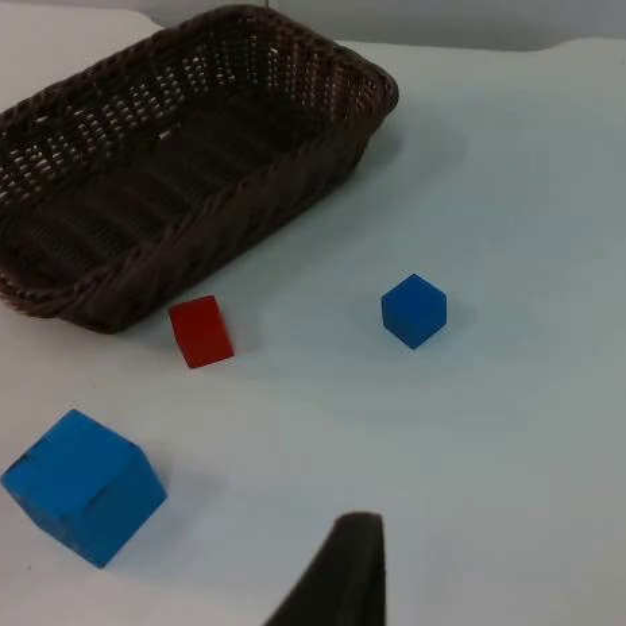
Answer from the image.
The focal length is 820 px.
please estimate depth for the small blue block seen at column 416, row 310
=> About 0.489 metres
please estimate depth for the basket seen at column 165, row 150
=> About 0.634 metres
please estimate depth for the red block seen at column 201, row 331
=> About 0.487 metres
please estimate depth for the large blue block seen at column 82, row 487
=> About 0.396 metres
